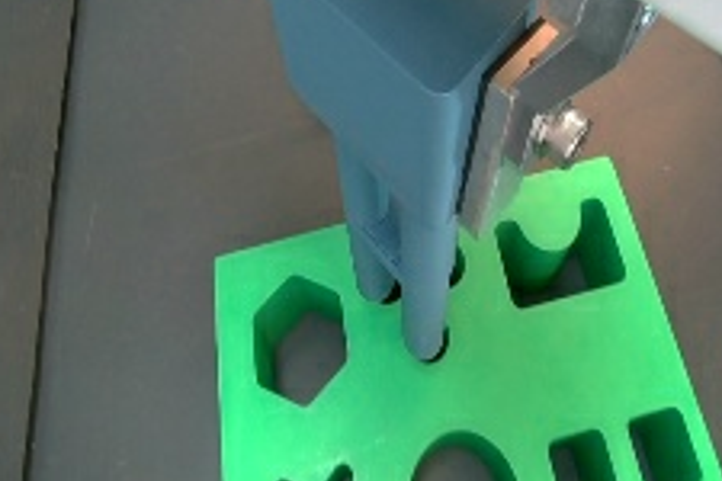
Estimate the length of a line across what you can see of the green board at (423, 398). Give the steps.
True span ≈ 23.0 cm
Opposite edges: (223, 407), (691, 388)
Span in pixels = √((691 − 223)² + (407 − 388)²) = 468 px
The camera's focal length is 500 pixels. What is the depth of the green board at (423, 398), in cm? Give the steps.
Depth = focal length × true span / span in pixels = 500 × 23.0 / 468 = 24.6 cm
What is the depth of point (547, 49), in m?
0.108
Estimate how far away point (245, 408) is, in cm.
25.3
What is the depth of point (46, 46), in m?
0.384
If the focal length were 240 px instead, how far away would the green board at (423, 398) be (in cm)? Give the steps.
Depth = focal length × true span / span in pixels = 240 × 23.0 / 468 = 11.8 cm
